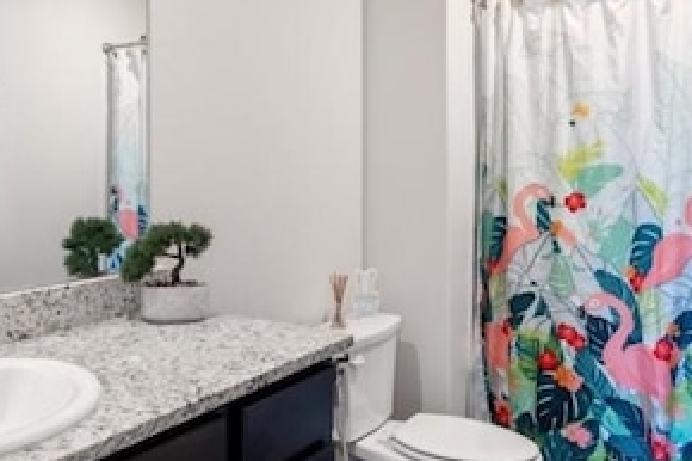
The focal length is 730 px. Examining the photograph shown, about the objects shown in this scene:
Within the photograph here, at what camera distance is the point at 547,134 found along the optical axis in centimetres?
284

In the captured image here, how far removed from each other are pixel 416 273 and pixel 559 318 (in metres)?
0.54

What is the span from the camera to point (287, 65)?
235cm

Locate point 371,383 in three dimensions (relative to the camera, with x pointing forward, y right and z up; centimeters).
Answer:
(249, 7, -50)

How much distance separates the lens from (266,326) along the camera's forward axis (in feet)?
5.66

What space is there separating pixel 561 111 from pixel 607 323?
779mm

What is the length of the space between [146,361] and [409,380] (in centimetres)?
165

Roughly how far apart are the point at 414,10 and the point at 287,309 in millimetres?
1206

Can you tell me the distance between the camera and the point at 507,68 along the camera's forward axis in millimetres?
2886

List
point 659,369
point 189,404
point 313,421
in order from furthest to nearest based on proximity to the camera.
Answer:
point 659,369 > point 313,421 > point 189,404

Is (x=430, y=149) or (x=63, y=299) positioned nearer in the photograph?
(x=63, y=299)

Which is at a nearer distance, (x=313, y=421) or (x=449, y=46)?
(x=313, y=421)

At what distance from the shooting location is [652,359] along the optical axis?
270 cm

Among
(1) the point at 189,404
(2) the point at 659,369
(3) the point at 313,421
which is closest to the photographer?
(1) the point at 189,404

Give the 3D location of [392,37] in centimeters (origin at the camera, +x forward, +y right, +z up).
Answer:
(277, 17, 73)

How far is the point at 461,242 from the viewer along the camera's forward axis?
9.45ft

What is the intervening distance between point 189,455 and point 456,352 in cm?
180

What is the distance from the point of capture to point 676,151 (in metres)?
2.64

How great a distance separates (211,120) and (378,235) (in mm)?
1038

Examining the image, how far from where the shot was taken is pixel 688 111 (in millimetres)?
2617

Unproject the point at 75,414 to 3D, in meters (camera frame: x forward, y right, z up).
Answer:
(1.04, -0.39, -0.26)

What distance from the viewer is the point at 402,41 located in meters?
2.76

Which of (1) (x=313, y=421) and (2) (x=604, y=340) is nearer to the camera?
(1) (x=313, y=421)
